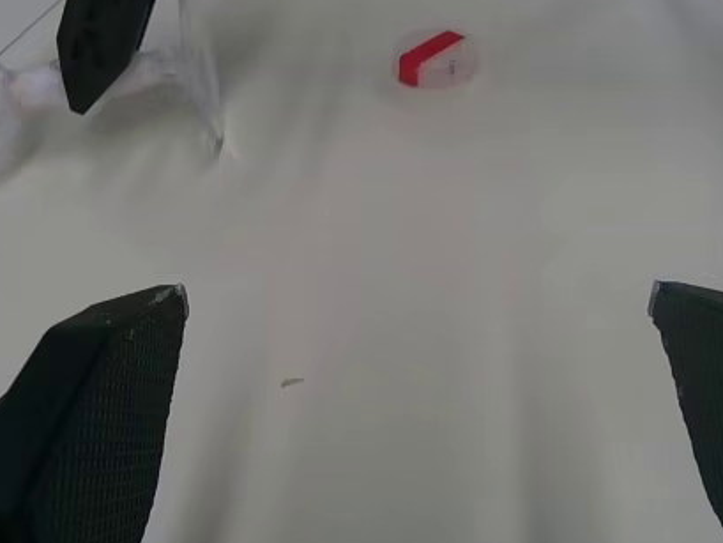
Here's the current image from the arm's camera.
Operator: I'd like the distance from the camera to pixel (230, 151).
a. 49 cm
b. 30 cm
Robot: b
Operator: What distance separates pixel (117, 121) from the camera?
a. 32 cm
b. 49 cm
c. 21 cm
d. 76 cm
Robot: a
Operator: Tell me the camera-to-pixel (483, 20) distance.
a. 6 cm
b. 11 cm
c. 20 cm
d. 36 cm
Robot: d
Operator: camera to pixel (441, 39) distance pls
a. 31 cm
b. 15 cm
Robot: a
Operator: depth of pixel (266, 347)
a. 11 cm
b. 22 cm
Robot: b
